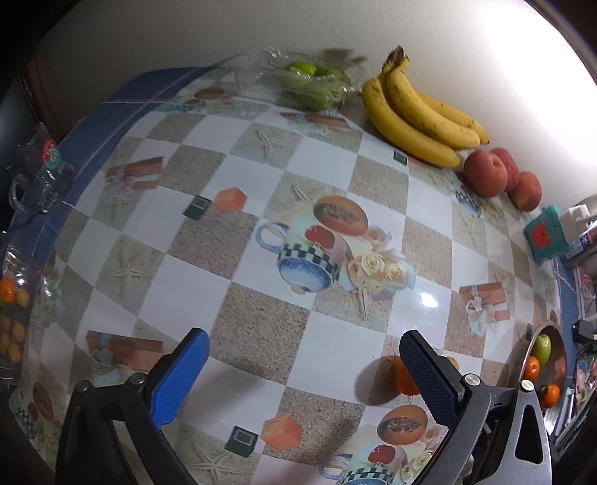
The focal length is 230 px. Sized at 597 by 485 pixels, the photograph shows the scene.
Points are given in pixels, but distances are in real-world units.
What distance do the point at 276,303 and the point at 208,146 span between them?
19.0 centimetres

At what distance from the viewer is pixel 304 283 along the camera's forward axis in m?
0.183

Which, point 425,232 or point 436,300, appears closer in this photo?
point 436,300

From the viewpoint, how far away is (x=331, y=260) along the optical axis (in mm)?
192

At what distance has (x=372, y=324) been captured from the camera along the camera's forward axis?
0.583 ft

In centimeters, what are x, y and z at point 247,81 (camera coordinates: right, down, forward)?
(-8.4, -27.7, 26.1)

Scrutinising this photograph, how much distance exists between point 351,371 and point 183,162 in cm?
26.3

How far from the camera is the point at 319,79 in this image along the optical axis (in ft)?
0.747

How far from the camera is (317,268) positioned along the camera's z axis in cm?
18.9

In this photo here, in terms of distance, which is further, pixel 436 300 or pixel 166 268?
pixel 436 300

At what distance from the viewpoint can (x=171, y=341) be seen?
151 mm

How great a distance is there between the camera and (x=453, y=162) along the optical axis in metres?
0.246

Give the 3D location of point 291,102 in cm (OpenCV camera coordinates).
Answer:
(-1.6, -23.4, 27.4)

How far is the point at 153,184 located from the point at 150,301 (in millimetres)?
127

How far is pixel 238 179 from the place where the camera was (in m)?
0.210

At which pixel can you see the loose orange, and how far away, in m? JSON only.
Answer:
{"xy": [397, 375], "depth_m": 0.146}

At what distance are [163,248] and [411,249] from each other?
0.767 feet

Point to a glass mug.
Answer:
(40, 183)
